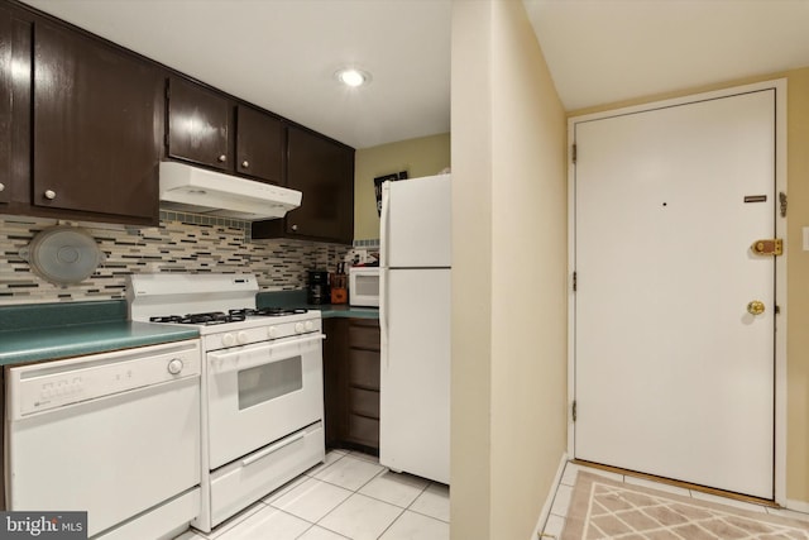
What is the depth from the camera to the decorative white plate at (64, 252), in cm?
182.9
